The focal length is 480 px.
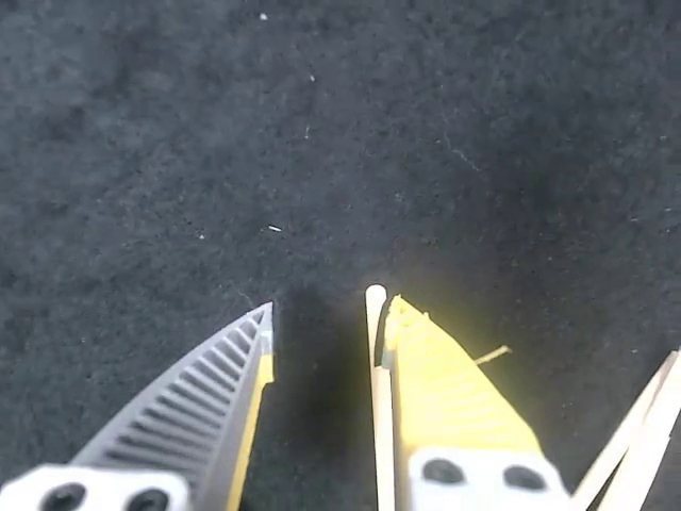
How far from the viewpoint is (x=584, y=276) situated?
14.3 cm

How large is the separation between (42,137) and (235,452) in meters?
0.086

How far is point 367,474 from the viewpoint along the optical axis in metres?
0.154

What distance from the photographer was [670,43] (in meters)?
0.126

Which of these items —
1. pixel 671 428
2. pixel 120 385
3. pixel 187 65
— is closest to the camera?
pixel 187 65

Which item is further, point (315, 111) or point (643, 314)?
point (643, 314)

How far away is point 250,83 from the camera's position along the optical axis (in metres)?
0.117

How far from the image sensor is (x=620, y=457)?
16.2 centimetres

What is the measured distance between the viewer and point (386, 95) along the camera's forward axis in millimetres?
121

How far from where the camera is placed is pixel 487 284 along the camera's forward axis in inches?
5.51

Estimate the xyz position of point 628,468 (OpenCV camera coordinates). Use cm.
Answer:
(10.1, 7.4, 16.3)

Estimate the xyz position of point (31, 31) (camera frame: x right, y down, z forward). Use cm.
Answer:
(-6.7, -4.9, 10.9)

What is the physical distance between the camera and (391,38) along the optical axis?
0.385 feet

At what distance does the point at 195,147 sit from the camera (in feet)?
0.394

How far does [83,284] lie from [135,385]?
32 mm

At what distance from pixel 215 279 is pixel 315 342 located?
34mm

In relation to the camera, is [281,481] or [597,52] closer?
[597,52]

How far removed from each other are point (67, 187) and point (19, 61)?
30mm

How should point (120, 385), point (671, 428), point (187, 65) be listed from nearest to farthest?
point (187, 65), point (120, 385), point (671, 428)

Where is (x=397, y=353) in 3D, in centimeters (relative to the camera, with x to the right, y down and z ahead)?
(1.5, 2.3, 10.6)

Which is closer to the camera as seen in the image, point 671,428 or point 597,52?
point 597,52

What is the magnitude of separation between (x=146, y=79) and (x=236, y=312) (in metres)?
0.063

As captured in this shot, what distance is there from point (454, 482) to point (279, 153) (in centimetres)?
8.3
